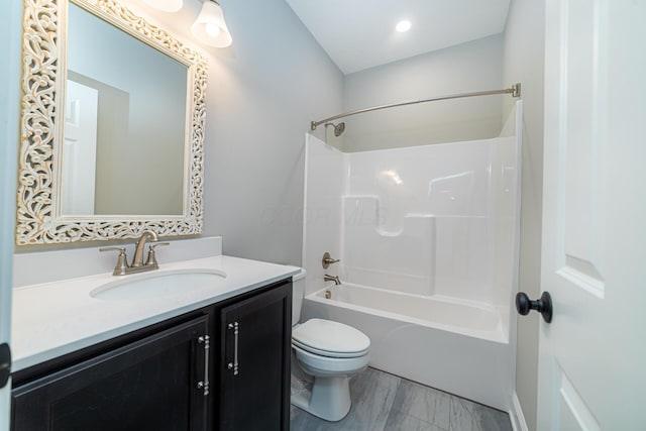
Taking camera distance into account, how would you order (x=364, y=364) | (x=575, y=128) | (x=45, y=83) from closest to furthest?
(x=575, y=128)
(x=45, y=83)
(x=364, y=364)

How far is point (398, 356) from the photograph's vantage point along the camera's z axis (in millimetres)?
1718

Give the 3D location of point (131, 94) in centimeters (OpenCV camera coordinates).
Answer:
(-82, -52, 103)

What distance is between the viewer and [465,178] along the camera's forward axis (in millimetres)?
2158

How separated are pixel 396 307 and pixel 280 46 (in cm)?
239

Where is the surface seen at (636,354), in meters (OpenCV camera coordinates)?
(0.41, 0.18, 0.32)

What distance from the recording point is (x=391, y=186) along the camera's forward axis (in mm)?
2467

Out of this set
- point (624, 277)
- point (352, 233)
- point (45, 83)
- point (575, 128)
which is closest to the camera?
point (624, 277)

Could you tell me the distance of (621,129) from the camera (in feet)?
1.19

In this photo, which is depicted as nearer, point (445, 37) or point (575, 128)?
point (575, 128)

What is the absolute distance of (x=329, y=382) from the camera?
142cm

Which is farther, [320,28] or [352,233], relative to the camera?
[352,233]

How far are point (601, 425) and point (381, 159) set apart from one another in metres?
2.34

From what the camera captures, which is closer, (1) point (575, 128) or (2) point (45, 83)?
(1) point (575, 128)

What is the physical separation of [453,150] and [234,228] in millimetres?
1984

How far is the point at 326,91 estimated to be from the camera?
2414mm

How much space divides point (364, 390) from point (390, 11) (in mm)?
2735

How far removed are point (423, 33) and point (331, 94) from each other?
940 millimetres

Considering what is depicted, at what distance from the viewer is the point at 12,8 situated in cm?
29

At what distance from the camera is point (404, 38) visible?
2.16m

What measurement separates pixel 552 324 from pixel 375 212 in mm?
1962

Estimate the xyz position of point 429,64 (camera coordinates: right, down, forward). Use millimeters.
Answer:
(1039, -1478, 2363)

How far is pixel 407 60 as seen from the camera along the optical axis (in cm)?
245
